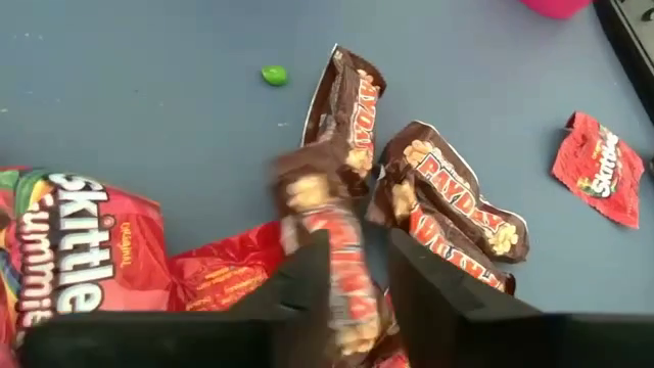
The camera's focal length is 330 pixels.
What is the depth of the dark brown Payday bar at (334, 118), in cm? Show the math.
Physical size ≈ 3.7 cm
Opposite edges: (308, 114), (373, 125)
Size in the image = sqrt((373 - 308)^2 + (125 - 114)^2) = 66 px
Depth = focal length * physical size / size in the image = 330 * 3.7 / 66 = 18.5 cm
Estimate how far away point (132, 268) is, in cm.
11.1
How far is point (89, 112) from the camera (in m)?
0.154
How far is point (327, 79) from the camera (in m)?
0.192
